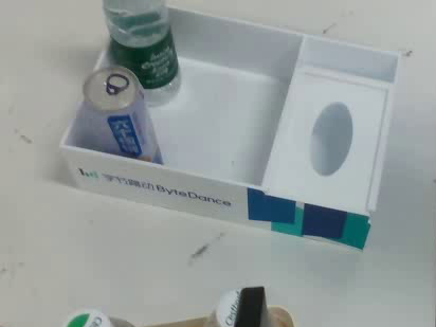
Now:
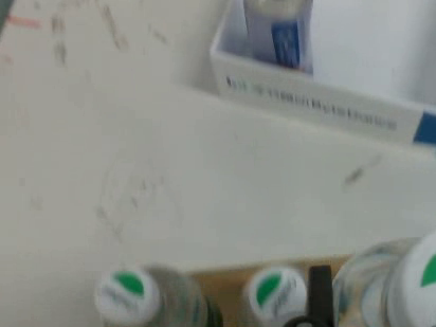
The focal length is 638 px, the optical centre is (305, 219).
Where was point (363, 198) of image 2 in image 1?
[207, 269]
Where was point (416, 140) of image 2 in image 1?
[251, 217]
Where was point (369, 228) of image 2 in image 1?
[213, 295]
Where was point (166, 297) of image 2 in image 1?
out of view
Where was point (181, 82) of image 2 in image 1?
[42, 176]
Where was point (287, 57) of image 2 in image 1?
[128, 147]
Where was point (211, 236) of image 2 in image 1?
[64, 311]
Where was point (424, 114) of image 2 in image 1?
[248, 191]
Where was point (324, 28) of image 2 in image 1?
[173, 128]
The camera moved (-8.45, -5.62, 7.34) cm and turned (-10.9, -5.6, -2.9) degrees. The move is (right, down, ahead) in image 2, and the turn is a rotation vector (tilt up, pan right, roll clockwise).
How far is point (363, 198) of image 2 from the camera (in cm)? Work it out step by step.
Same point in image 1: (207, 269)
Lens distortion: small
Without the rotation = (207, 269) rotated by (10.9, 5.6, 2.9) degrees = (271, 144)
Disparity in x = 271 - 363 = -92 px
Pixels from centre = 271 - 305 = -34 px
Depth = (focal length * move right - pixels from centre * move ahead) / disparity = (638 * (-8.45) - (-34) * 7.34) / (-92) = (-5391.1 - (-249.56)) / (-92) = -5141.54 / (-92) = 55.9 cm
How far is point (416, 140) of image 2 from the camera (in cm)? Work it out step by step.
Same point in image 1: (251, 217)
Lens distortion: small
Without the rotation = (251, 217) rotated by (10.9, 5.6, 2.9) degrees = (317, 93)
Disparity in x = 317 - 416 = -99 px
Pixels from centre = 317 - 305 = 12 px
Depth = (focal length * move right - pixels from centre * move ahead) / disparity = (638 * (-8.45) - 12 * 7.34) / (-99) = (-5391.1 - 88.08) / (-99) = -5479.18 / (-99) = 55.3 cm
